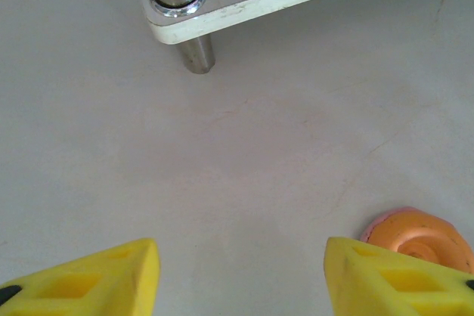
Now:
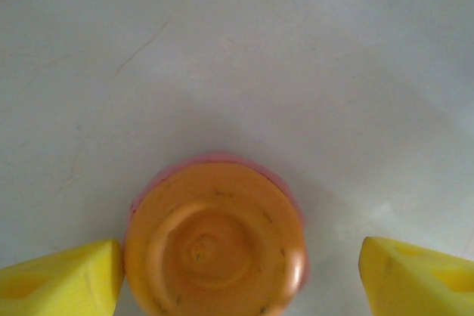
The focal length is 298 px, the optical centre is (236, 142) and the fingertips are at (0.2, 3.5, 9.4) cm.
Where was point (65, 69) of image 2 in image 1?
[340, 149]
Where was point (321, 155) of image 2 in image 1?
out of view
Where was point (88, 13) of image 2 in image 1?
[355, 123]
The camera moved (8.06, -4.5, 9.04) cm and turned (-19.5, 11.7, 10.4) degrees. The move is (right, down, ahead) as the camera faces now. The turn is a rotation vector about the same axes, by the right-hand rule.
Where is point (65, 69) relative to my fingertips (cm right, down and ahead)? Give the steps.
In image 1: (340, 149)
Lens distortion: small
Without the rotation = (340, 149) rotated by (19.5, -11.7, -10.4) degrees = (270, 33)
Parallax in x = 270 - 65 = 205 px
Pixels from centre = 270 - 236 = 34 px
Depth = (focal length · move right - pixels from centre · move ahead) / parallax = (298 · 8.06 - 34 · 9.04) / 205 = (2401.88 - 307.36) / 205 = 2094.52 / 205 = 10.2 cm
Right of the camera = (x - centre x) · depth / focal length = (65 - 236) · 10.2 / 298 = -5.9 cm
Down from the camera = (y - centre y) · depth / focal length = (69 - 142) · 10.2 / 298 = -2.5 cm
Offset = (right, down, depth) - fingertips = (-5.9, -2.5, 10.2) - (0.2, 3.5, 9.4) = (-6.1, -6.0, 0.8) cm
Would closing now pinch that exact spot? no
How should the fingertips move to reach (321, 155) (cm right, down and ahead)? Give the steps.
In image 1: out of view, so can't triangulate
Estimated depth ≈ 11.2 cm
Right of the camera = (x - centre x) · depth / focal length = (321 - 236) · 11.2 / 298 = 3.2 cm
Down from the camera = (y - centre y) · depth / focal length = (155 - 142) · 11.2 / 298 = 0.5 cm
Offset = (right, down, depth) - fingertips = (3.2, 0.5, 11.2) - (0.2, 3.5, 9.4) = (3.0, -3.0, 1.8) cm
Would closing now pinch that exact spot? no
